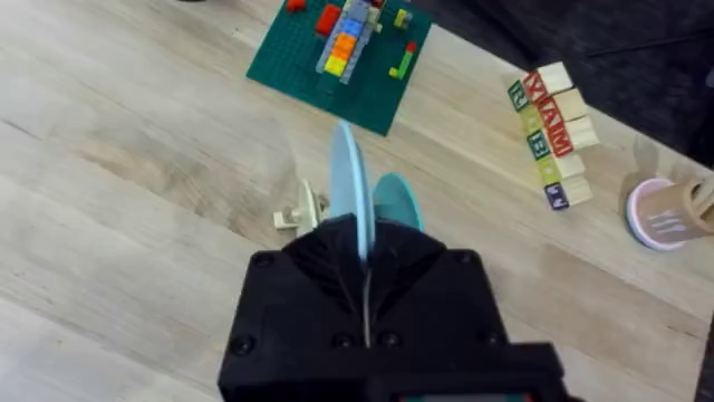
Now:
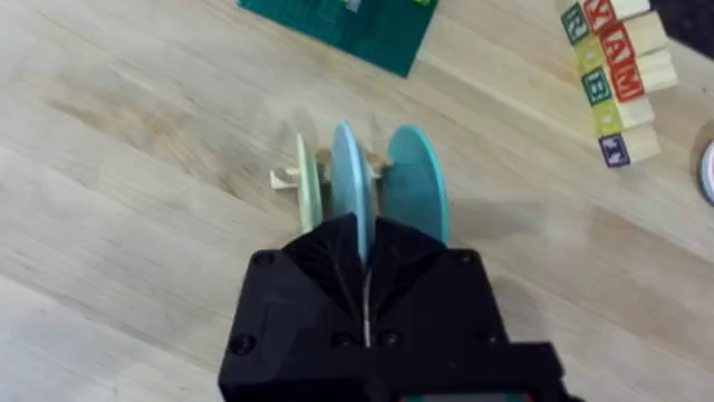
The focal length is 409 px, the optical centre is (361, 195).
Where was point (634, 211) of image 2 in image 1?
[577, 247]
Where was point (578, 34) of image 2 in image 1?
[521, 103]
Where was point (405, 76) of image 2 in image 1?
[385, 135]
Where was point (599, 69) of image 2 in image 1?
[539, 131]
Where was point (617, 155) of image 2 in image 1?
[559, 200]
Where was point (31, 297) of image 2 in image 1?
[50, 329]
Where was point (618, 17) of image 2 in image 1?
[549, 92]
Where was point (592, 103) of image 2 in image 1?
[537, 158]
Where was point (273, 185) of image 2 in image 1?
[277, 226]
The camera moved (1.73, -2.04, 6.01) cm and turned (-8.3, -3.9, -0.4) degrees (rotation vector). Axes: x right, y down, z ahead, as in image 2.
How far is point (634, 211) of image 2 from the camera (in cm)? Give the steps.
Same point in image 1: (577, 247)
Lens distortion: small
Corrected for the turn = (577, 247) rotated by (8.3, 3.9, 0.4) degrees = (612, 190)
Parallax in x = 612 - 634 = -22 px
Pixels from centre = 612 - 361 = 251 px
Depth = (focal length * move right - pixels from centre * move ahead) / parallax = (409 * 1.73 - 251 * 6.01) / (-22) = (707.57 - 1508.51) / (-22) = -800.94 / (-22) = 36.4 cm
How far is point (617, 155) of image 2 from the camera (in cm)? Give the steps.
Same point in image 1: (559, 200)
Lens distortion: small
Corrected for the turn = (559, 200) rotated by (8.3, 3.9, 0.4) degrees = (597, 141)
Parallax in x = 597 - 617 = -20 px
Pixels from centre = 597 - 361 = 236 px
Depth = (focal length * move right - pixels from centre * move ahead) / parallax = (409 * 1.73 - 236 * 6.01) / (-20) = (707.57 - 1418.36) / (-20) = -710.79 / (-20) = 35.5 cm
